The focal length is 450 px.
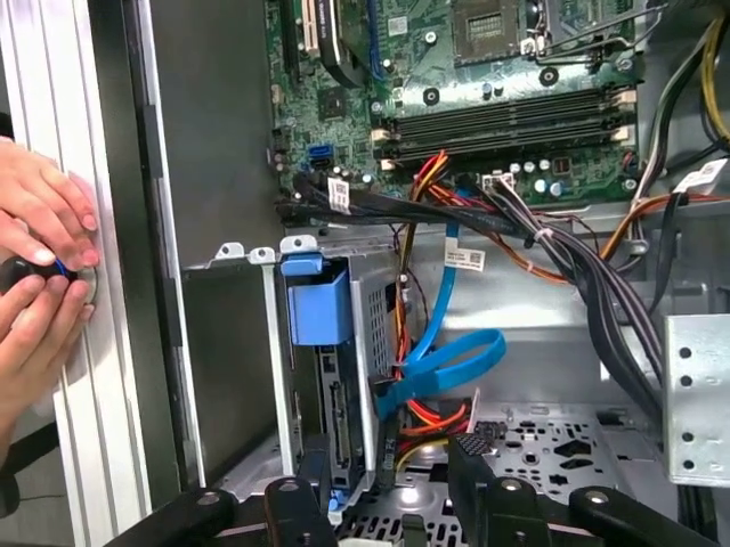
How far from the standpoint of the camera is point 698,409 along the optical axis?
6.05 inches

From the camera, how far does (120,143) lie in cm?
19.6

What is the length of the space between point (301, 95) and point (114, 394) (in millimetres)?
337

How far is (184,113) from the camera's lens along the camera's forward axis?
0.726 ft

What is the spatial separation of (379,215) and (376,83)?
0.117 meters

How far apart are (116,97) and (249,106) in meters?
0.123

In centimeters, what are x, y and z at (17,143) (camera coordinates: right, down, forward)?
(-34.3, -13.5, 44.6)

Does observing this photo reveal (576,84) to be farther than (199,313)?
Yes

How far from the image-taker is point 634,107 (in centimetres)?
26.6

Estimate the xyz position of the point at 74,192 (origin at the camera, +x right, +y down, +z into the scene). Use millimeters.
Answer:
(-266, -80, 414)

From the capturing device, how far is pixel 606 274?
22.2cm

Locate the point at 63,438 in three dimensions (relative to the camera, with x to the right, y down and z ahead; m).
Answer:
(-0.311, 0.166, 0.466)

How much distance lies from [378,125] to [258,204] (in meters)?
0.096

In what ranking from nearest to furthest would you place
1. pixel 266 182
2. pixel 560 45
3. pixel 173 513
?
pixel 173 513 → pixel 560 45 → pixel 266 182

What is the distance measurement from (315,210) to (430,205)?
7.2 centimetres

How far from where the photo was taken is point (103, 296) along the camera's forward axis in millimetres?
433

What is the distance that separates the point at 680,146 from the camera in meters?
0.274

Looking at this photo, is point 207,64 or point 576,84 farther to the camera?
point 576,84

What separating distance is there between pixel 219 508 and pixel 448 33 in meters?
0.308

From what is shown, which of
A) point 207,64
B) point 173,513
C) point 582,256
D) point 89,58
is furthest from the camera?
point 89,58

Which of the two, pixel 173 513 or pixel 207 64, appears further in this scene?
pixel 207 64

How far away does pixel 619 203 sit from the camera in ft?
0.935

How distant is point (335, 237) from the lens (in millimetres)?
350
